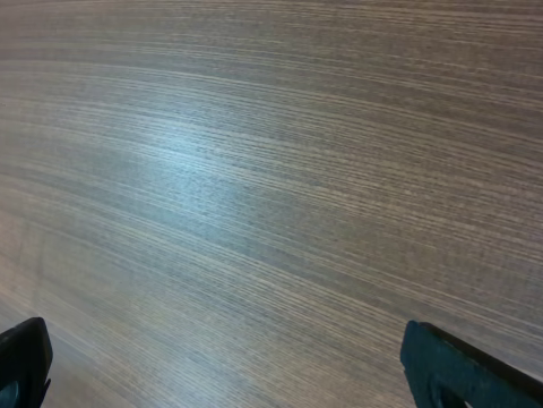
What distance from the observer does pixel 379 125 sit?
0.254 metres

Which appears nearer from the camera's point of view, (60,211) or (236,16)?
(236,16)

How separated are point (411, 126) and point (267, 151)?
10.1 cm

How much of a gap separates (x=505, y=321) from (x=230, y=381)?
193 mm

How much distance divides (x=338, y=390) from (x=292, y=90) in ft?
0.711

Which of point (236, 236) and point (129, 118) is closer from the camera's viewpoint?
point (236, 236)

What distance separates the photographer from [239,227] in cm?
29.0

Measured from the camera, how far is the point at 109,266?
1.113 ft

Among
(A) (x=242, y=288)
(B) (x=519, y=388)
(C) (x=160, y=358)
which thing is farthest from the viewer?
(C) (x=160, y=358)

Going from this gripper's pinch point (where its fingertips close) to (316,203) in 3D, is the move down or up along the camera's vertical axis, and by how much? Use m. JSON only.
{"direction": "up", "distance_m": 0.035}

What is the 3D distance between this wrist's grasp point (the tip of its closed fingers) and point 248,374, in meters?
0.212

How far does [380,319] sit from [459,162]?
0.363 feet

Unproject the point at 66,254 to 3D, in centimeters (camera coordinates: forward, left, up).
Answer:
(36.2, 21.4, -5.3)

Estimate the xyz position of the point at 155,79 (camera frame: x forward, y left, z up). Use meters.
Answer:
(0.326, 0.106, 0.114)

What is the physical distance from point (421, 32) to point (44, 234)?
39.4 centimetres

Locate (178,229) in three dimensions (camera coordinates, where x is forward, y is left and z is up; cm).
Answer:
(31.1, 8.1, -2.2)

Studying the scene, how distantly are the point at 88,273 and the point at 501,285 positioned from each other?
33.9 centimetres

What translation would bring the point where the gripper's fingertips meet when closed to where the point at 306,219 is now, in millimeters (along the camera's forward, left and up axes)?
(176, -34, 24)

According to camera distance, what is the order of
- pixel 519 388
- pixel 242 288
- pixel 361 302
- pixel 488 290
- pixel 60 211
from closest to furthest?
pixel 519 388 < pixel 488 290 < pixel 361 302 < pixel 242 288 < pixel 60 211

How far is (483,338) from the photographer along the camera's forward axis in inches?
9.00

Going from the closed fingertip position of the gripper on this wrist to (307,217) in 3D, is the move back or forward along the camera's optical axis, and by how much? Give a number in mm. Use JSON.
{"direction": "forward", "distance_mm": 176}

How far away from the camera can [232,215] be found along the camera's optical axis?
0.293 m

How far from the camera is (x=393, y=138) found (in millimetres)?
251

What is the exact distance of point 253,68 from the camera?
0.290 metres

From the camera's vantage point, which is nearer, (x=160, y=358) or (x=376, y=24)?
(x=376, y=24)

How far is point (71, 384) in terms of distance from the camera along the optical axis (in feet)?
1.154

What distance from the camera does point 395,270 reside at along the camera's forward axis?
0.248 metres
